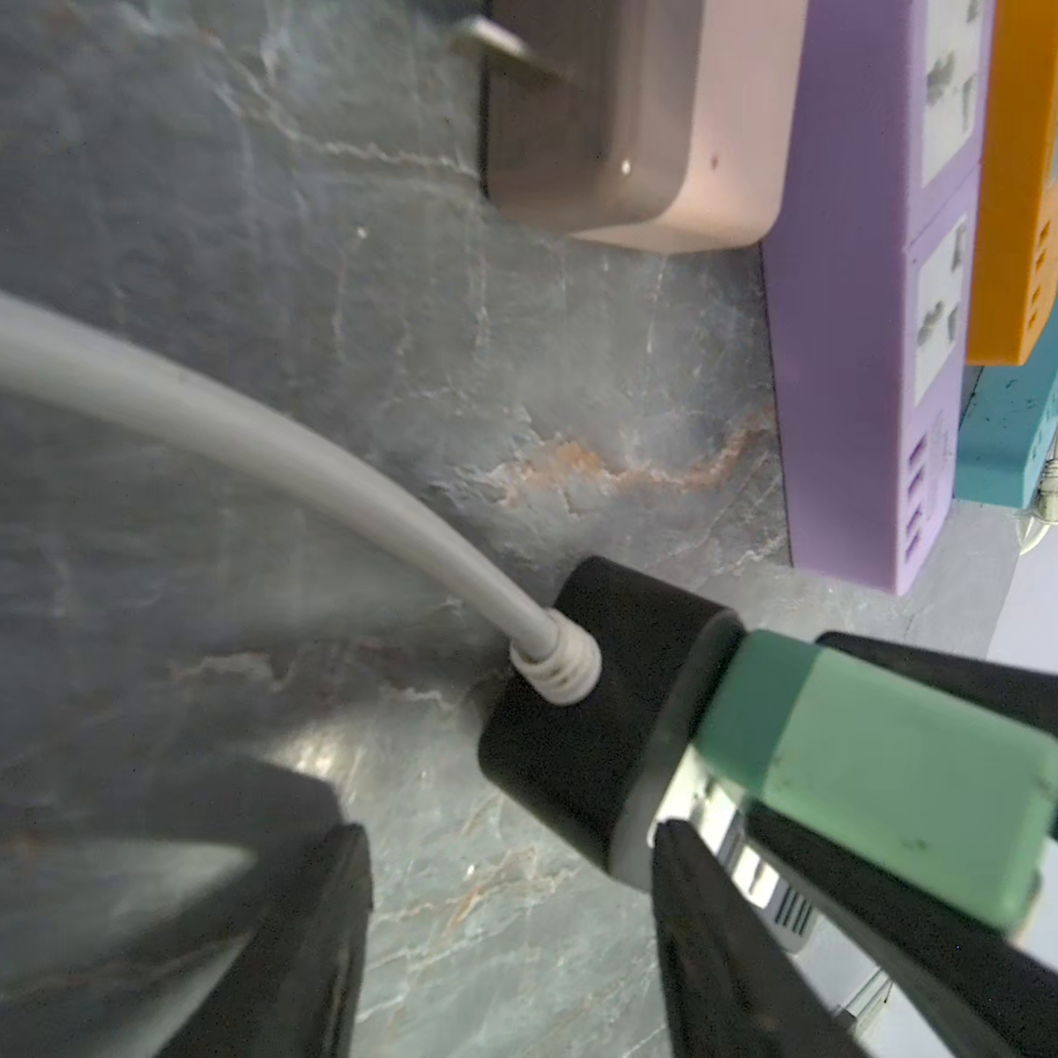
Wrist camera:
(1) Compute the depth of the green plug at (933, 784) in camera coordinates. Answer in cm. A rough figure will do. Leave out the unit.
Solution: 8
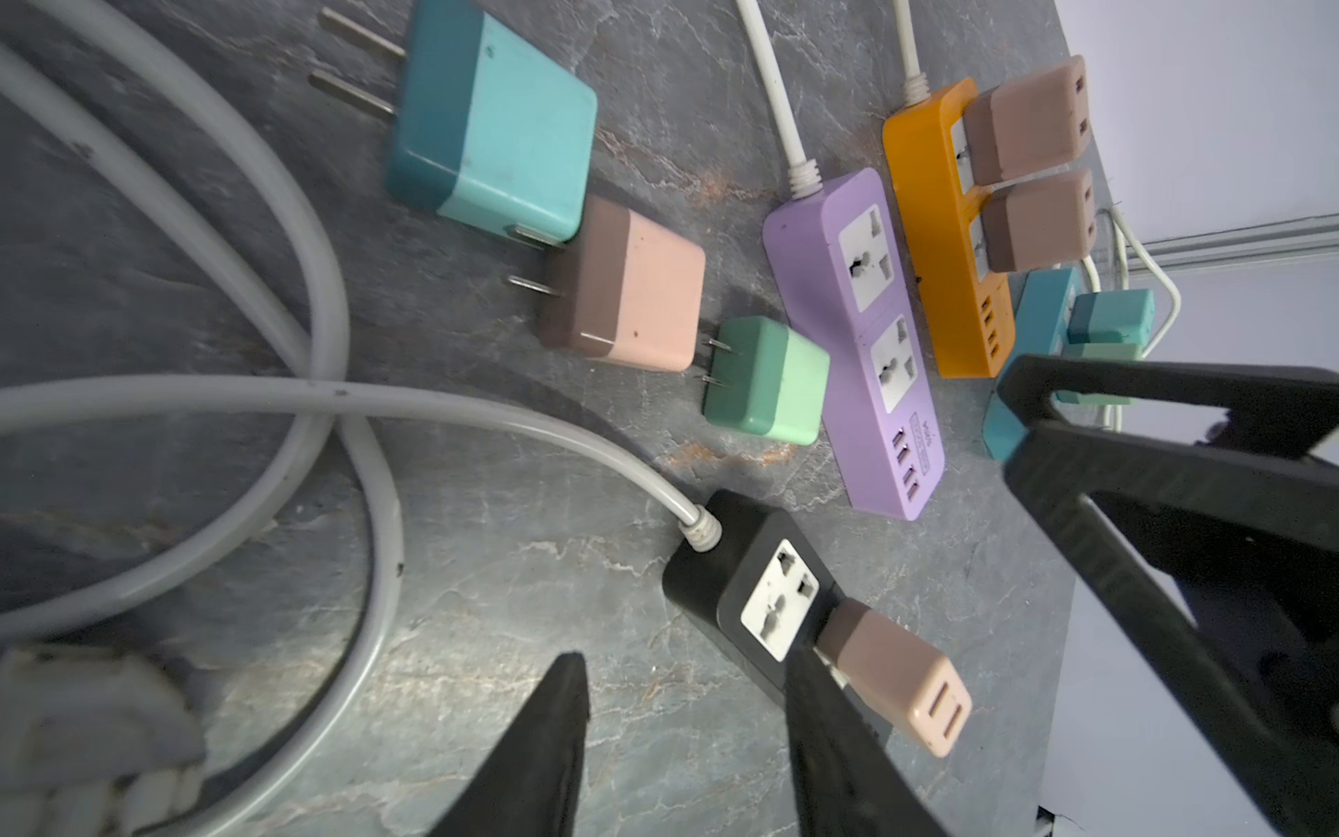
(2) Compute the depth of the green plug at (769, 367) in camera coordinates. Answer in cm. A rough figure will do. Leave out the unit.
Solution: 18
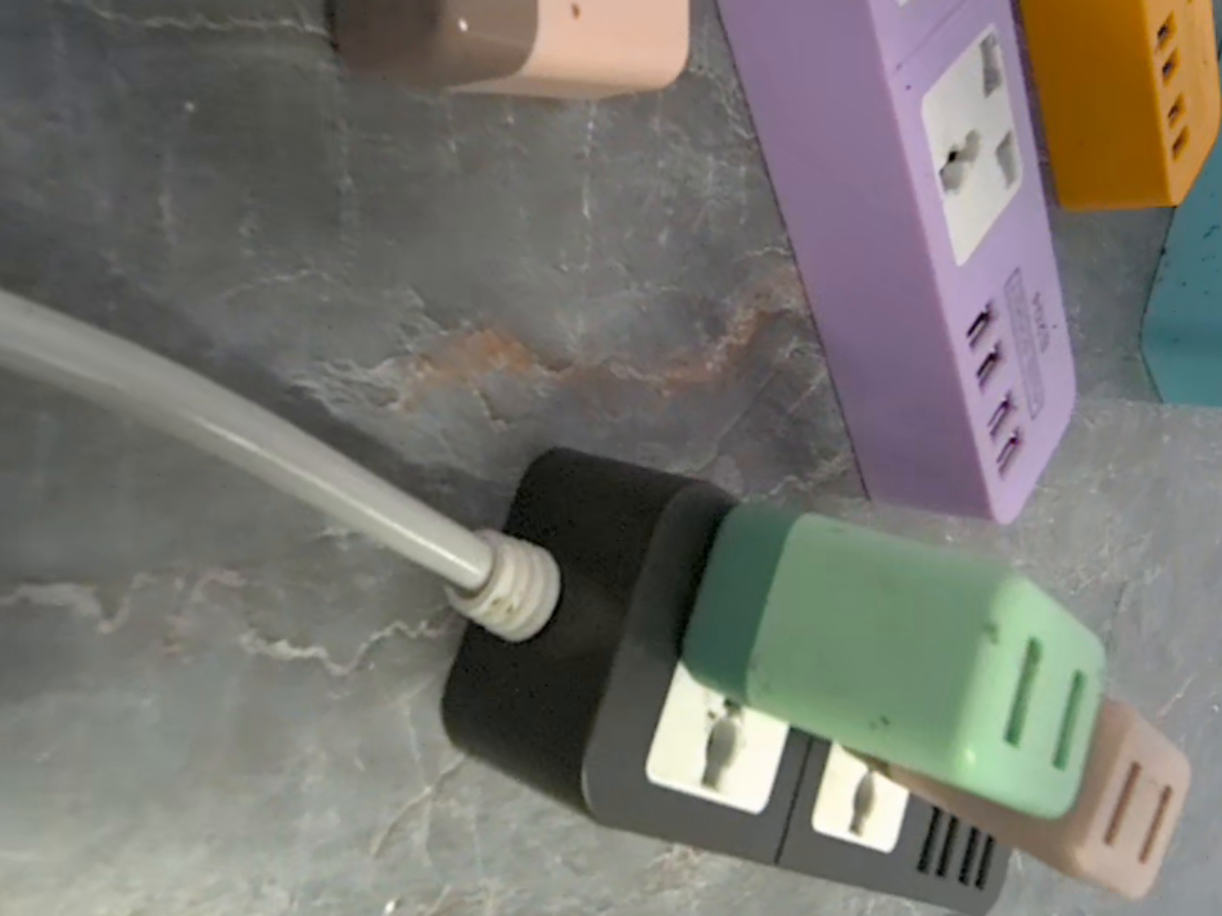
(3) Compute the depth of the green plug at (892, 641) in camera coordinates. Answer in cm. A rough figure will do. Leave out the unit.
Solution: 13
